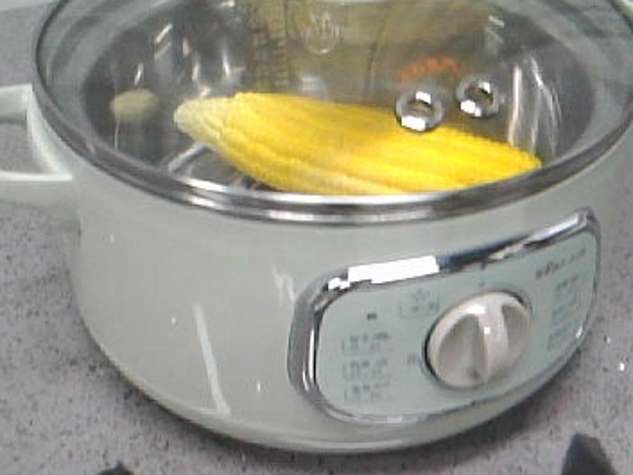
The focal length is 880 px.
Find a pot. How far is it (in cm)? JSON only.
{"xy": [346, 323], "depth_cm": 29.1}
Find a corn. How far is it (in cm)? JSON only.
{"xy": [298, 144], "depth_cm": 38.8}
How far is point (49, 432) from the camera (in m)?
0.38
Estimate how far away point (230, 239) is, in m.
0.28
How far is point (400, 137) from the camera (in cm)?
38.1
